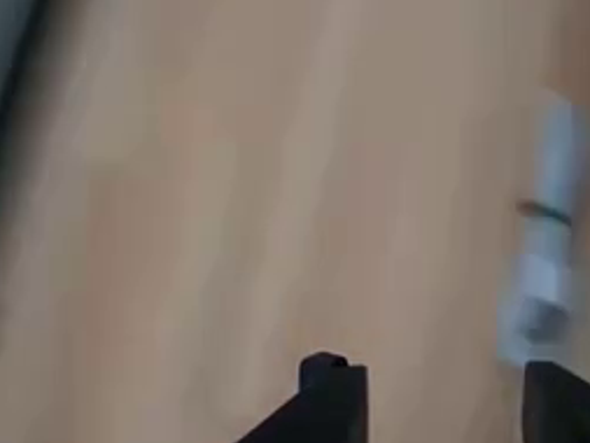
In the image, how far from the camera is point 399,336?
0.32 metres

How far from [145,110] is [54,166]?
55mm

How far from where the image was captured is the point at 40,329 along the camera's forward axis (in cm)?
37.7

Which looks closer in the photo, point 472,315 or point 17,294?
point 472,315

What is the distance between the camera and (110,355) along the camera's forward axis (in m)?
0.36

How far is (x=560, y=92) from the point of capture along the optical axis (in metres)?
0.34

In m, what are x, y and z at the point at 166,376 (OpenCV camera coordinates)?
(-0.057, 0.071, 0.350)

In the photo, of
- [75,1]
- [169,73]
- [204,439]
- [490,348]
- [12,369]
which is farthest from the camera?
[75,1]

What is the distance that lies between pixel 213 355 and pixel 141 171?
0.339 ft

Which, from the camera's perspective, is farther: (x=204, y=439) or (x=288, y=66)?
(x=288, y=66)

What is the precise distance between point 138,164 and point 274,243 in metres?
0.09

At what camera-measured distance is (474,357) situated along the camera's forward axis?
0.31 meters

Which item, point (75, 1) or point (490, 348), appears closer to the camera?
point (490, 348)

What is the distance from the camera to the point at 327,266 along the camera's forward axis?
0.34m

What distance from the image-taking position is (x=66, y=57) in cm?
42.7

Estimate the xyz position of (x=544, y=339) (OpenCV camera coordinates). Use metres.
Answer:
(0.103, 0.048, 0.299)

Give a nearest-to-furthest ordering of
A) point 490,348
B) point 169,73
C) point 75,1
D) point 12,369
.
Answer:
point 490,348 < point 12,369 < point 169,73 < point 75,1

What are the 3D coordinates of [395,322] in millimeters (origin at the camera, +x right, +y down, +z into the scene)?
(44, 44, 326)

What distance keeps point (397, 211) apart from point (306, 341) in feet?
0.24

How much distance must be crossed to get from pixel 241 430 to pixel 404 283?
0.10 m

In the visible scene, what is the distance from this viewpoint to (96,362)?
1.189ft

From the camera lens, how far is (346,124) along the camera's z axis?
0.36 meters

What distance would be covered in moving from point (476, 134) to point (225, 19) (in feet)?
0.48
